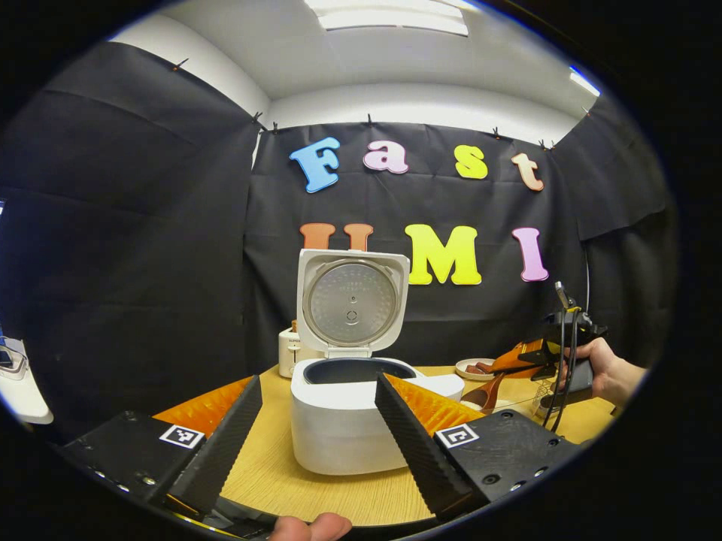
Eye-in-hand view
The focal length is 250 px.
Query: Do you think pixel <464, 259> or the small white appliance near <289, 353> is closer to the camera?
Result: the small white appliance near <289, 353>
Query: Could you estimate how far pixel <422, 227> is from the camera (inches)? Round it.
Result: approximately 39 in
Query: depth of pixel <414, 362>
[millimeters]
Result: approximately 908 mm
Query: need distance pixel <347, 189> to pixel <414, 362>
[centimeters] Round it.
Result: approximately 89 cm
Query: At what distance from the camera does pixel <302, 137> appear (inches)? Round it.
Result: approximately 42 in
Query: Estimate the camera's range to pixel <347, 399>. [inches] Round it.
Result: approximately 9 in
